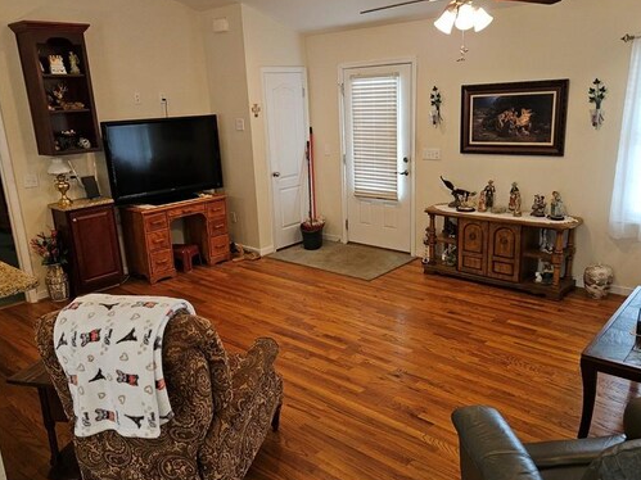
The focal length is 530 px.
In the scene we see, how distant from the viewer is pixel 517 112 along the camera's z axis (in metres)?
4.93

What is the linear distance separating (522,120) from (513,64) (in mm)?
509

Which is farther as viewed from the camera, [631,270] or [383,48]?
[383,48]

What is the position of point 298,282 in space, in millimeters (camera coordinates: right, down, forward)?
(-222, 440, 5344)

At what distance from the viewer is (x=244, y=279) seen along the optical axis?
5.52 metres

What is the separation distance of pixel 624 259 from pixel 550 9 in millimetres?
2266

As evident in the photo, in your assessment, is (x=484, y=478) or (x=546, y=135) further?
(x=546, y=135)

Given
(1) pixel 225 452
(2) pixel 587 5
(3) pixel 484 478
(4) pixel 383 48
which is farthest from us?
(4) pixel 383 48

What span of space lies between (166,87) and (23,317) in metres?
2.81

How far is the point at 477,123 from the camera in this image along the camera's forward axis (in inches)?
205

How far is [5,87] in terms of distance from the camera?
4743 millimetres

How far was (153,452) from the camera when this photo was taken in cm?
208

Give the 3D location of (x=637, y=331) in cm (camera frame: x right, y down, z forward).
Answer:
(158, 46, 259)

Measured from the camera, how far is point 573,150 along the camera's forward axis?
468 cm

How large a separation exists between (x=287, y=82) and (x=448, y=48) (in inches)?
76.6

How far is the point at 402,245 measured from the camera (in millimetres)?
6203

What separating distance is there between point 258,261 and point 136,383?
4307mm

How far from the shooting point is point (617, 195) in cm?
441

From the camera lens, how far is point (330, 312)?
4.54 meters

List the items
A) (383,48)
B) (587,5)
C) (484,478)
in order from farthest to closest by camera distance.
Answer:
(383,48) → (587,5) → (484,478)

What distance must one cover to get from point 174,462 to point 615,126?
4259 mm

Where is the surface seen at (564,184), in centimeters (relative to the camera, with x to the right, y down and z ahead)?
(223, -51, 479)
